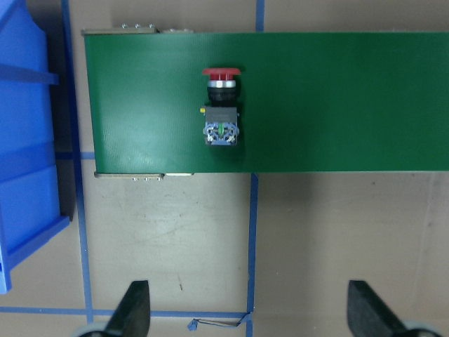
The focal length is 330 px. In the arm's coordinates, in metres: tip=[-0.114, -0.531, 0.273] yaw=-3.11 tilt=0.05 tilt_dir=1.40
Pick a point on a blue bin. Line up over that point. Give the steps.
Blue bin: pixel (31, 219)
Going straight down, the gripper lands at: (238, 178)
Gap right in the image ≈ -0.246 m
Gap up in the image ≈ -0.031 m
Image right, in the arm's axes = (cos(yaw), sin(yaw)) = (cos(-3.11), sin(-3.11)) = (-1.000, -0.032)
Image up, in the arm's axes = (-sin(yaw), cos(yaw)) = (0.032, -1.000)
Move = gap right · image right + gap up · image up = -0.246 · (-1.000, -0.032) + (-0.031) · (0.032, -1.000) = (0.245, 0.039) m
Goal = tip + move = (-0.114, -0.531) + (0.245, 0.039) = (0.131, -0.492) m
Distance to move = √(0.245² + 0.039²) = 0.248 m
Lined up to begin with (within 0.02 m)? 0.248 ≥ 0.02, so no
